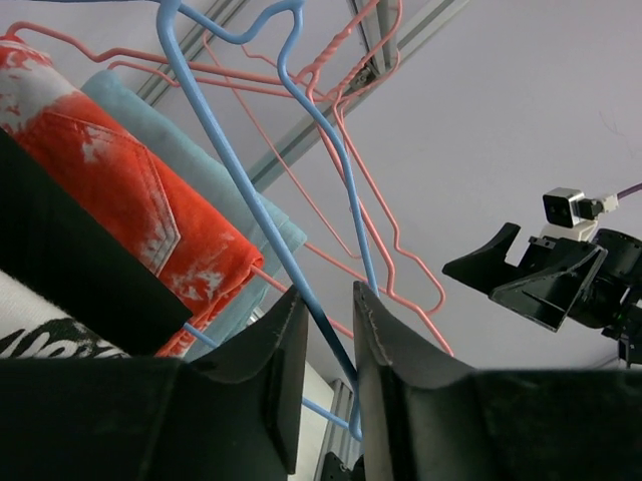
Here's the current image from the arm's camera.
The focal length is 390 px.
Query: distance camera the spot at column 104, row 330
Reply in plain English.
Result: Approximately 20.3cm.
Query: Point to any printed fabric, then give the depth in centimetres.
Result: column 40, row 332, 13.7cm
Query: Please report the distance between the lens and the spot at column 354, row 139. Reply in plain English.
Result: I'd say 75.5cm.
